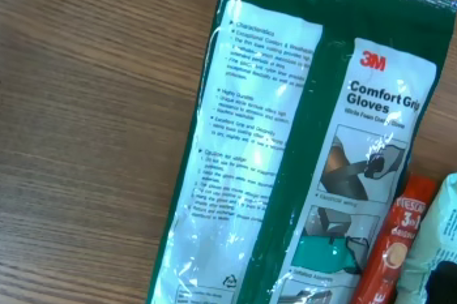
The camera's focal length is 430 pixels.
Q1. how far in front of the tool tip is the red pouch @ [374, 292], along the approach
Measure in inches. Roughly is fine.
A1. 5 in forward.

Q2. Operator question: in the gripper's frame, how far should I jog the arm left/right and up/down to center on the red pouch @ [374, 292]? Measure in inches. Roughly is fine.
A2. 4 in to the right, then 5 in down.

